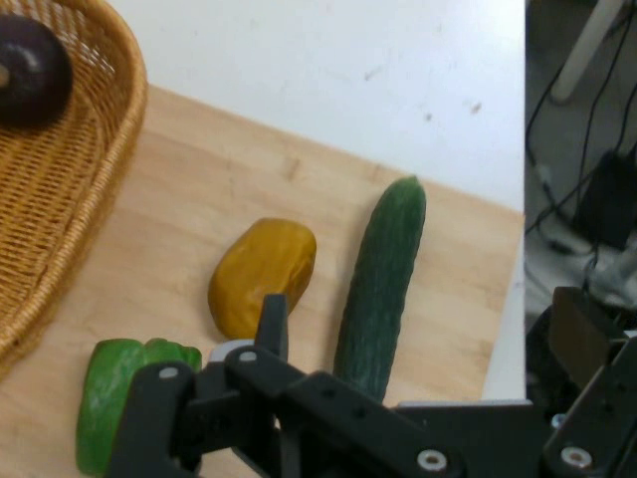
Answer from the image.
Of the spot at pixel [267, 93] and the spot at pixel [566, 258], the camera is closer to the spot at pixel [267, 93].
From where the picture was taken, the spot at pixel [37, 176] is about 0.46 m away.
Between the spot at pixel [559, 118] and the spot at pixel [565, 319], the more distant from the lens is the spot at pixel [559, 118].
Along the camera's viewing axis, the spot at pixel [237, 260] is 0.39 m out.
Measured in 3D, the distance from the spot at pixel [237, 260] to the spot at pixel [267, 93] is 0.21 m.
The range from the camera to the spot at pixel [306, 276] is 0.41 m.
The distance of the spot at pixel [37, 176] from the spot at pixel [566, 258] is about 0.97 m.
